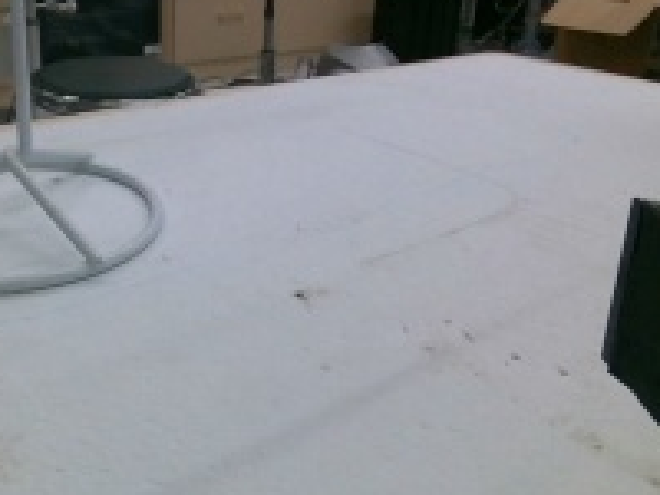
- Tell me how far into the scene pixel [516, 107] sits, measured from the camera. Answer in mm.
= 550
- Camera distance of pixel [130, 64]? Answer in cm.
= 138.6
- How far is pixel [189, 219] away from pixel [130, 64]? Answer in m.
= 1.177
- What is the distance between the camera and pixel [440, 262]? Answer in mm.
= 307
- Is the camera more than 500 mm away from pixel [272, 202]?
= no
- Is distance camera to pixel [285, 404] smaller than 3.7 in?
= no
